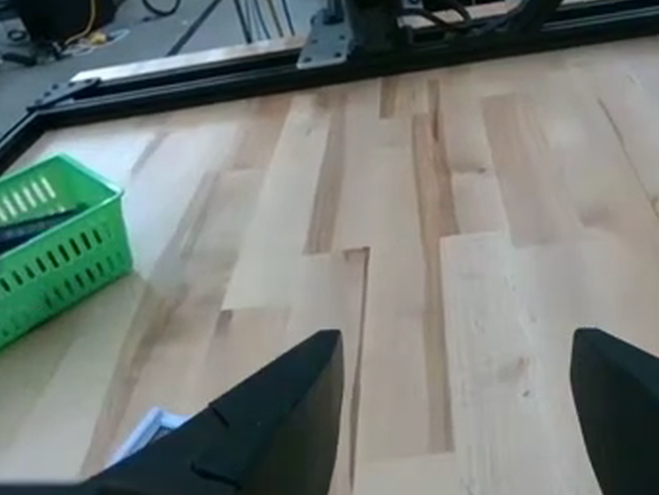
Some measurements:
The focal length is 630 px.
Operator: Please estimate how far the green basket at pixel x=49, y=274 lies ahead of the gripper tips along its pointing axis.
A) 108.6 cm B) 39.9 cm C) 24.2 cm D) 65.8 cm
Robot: C) 24.2 cm
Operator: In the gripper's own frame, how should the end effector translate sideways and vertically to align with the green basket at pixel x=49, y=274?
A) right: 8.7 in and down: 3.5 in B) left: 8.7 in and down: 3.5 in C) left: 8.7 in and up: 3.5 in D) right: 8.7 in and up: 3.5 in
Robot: B) left: 8.7 in and down: 3.5 in
